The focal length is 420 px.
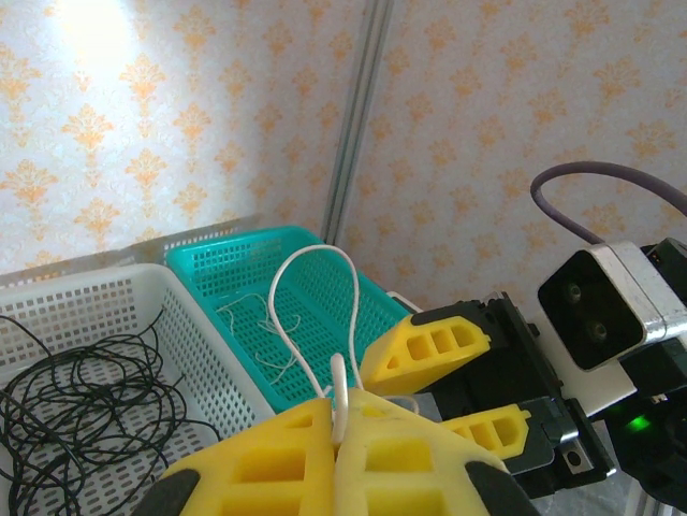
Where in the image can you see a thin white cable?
[320, 246]

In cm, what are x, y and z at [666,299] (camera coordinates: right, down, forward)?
(12.1, 1.5, 15.4)

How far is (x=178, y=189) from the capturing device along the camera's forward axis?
658 mm

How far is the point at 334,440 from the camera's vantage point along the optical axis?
7.0 centimetres

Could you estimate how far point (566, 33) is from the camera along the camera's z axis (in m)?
0.589

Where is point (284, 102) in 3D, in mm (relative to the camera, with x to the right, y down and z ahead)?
(-92, -269, 727)

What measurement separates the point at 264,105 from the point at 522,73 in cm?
40.9

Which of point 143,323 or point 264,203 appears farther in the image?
point 264,203

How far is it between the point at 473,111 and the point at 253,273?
470 millimetres

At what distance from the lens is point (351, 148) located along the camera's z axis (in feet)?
2.854

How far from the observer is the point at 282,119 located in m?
0.742

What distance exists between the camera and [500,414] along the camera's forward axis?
6.91 inches

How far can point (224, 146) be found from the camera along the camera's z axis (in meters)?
0.682

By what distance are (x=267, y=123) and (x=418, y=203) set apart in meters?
0.322

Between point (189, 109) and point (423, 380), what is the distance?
55.2 centimetres

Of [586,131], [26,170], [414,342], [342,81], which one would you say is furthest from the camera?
[342,81]

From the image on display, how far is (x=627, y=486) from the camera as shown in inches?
22.70

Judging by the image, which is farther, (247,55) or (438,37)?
(438,37)
